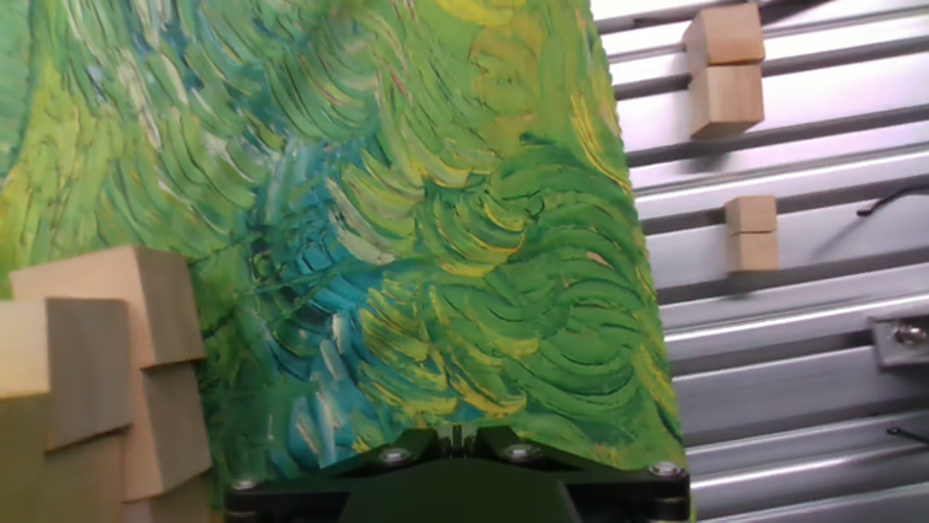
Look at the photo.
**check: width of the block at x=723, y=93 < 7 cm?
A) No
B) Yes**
B)

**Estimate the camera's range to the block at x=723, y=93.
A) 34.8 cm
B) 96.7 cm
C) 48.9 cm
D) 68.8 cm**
A)

